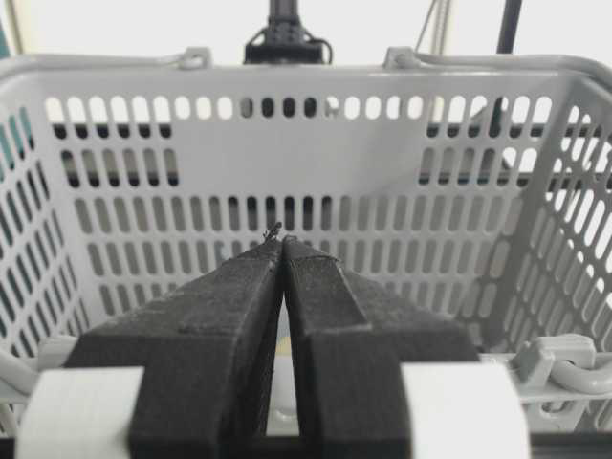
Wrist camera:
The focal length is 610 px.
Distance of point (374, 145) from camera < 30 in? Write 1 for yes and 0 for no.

1

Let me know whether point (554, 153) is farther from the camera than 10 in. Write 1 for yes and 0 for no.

1

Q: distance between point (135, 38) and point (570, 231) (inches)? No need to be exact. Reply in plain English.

A string stretched from point (135, 38) to point (570, 231) would measure 38 in.

